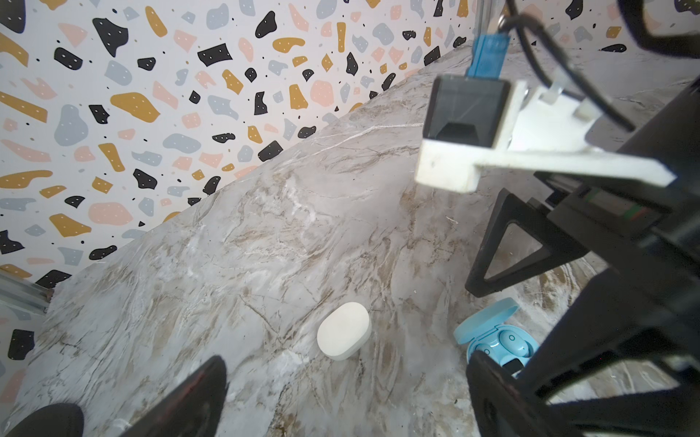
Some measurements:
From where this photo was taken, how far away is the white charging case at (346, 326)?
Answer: Approximately 24.9 cm.
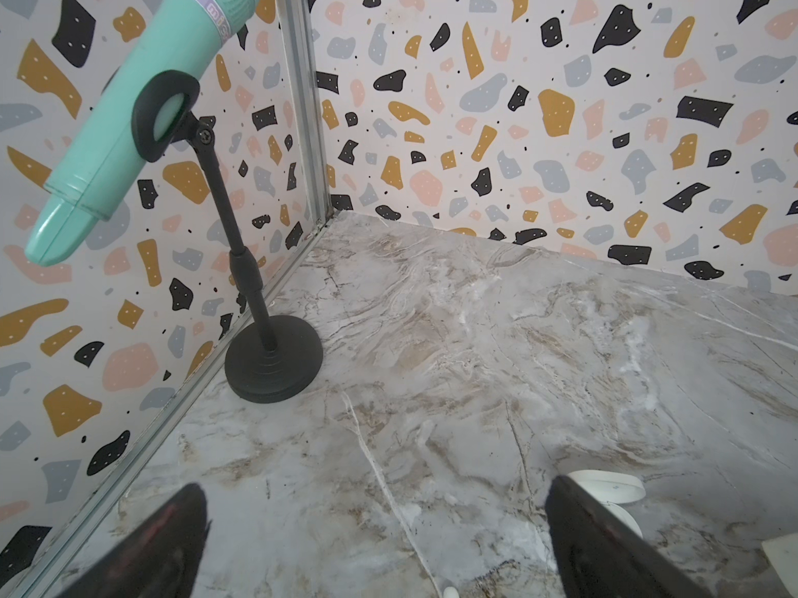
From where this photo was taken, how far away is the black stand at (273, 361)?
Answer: Approximately 39.5 cm.
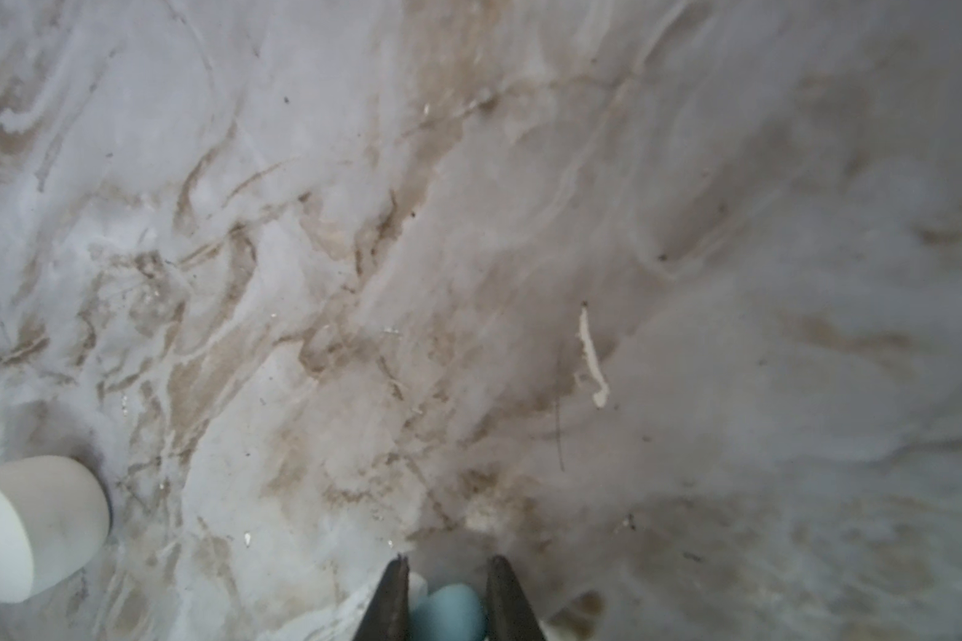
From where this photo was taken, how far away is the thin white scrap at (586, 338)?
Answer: Approximately 8.2 cm.
